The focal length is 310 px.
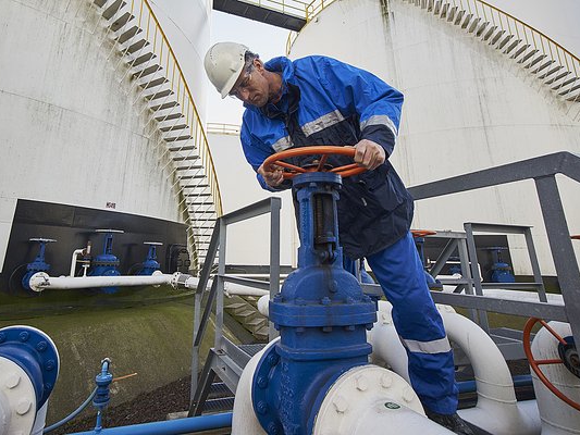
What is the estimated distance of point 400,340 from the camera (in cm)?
144

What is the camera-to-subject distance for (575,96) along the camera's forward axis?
5.56 m

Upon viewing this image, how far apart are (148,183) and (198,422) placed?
3.79m

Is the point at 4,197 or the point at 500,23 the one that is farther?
the point at 500,23

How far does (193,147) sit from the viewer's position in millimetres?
4934

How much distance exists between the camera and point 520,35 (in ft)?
19.7

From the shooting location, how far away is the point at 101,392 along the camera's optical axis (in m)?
1.30

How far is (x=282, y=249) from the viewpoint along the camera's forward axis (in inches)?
351

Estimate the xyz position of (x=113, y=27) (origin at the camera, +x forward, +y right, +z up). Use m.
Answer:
(4.08, -2.29, 2.47)

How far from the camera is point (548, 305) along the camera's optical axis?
87cm

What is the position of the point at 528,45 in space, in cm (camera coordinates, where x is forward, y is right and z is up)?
(564, 452, 327)

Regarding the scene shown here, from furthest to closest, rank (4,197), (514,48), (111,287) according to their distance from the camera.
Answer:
(514,48)
(111,287)
(4,197)

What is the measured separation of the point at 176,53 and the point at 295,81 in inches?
191

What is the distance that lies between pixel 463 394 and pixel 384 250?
1540 mm

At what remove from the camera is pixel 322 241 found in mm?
822

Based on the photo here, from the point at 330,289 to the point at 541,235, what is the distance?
5975 mm

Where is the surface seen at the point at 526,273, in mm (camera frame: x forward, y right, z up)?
(5143, 4085, -970)

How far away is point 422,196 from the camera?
5.26 ft

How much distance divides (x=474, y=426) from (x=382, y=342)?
1.74 ft

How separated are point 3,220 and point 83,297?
1.16 metres

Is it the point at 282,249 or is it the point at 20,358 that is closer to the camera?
the point at 20,358

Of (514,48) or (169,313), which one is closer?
(169,313)

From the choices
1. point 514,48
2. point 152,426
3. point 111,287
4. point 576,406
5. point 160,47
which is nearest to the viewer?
point 576,406
